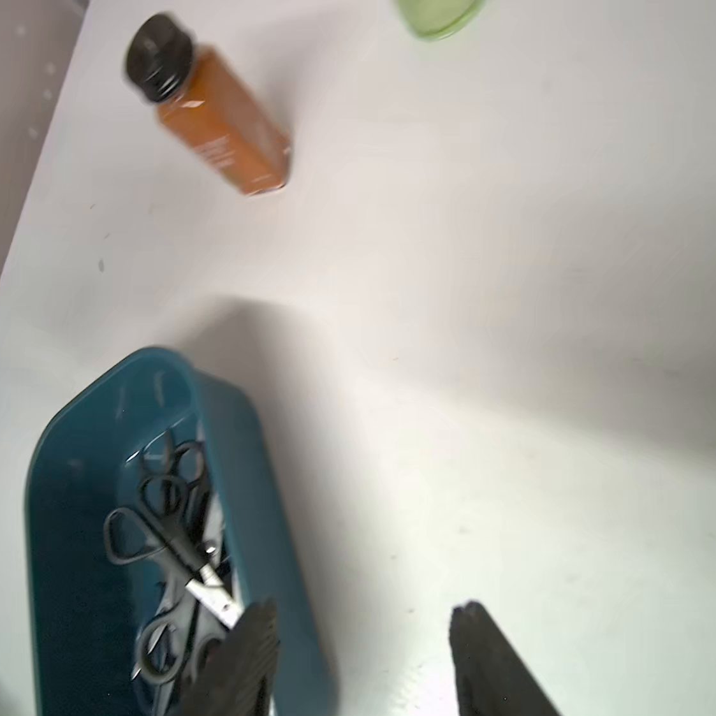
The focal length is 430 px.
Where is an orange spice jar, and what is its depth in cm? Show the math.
Pixel: (211, 113)
Edges: (176, 134), (240, 81)
Size in the image = sqrt((240 - 176)^2 + (134 - 81)^2) = 83 px
True size ≈ 5.1 cm
Distance from the camera = focal length * true size / size in the image = 430 * 5.1 / 83 = 26.4 cm
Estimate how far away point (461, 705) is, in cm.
9.1
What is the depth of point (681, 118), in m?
0.21
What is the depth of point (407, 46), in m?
0.28
